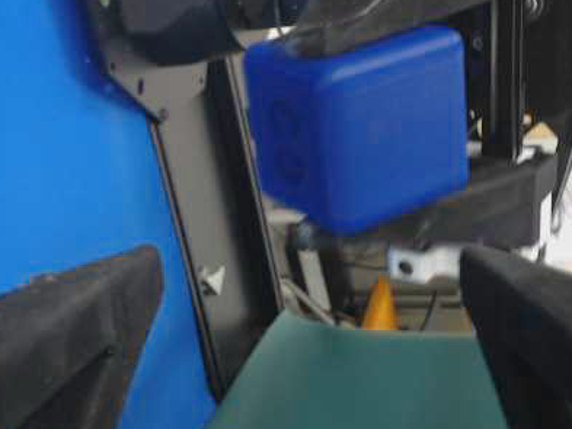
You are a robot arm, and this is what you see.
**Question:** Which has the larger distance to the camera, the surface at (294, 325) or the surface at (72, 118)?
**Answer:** When the surface at (294, 325) and the surface at (72, 118) are compared by camera distance, the farther is the surface at (294, 325).

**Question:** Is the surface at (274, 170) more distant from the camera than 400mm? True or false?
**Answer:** false

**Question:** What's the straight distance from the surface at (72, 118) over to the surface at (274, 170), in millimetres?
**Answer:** A string stretched from the surface at (72, 118) to the surface at (274, 170) would measure 426mm.

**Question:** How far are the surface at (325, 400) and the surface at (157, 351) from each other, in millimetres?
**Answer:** Going straight from the surface at (325, 400) to the surface at (157, 351) covers 175mm.

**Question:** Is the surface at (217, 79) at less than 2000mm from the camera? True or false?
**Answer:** true

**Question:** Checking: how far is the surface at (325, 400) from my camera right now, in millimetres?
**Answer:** Looking through the camera, the surface at (325, 400) is about 820mm away.

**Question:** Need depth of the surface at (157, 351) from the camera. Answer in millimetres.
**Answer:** The range from the camera to the surface at (157, 351) is 720mm.

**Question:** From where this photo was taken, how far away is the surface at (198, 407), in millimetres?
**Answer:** The camera's distance to the surface at (198, 407) comes out to 781mm.

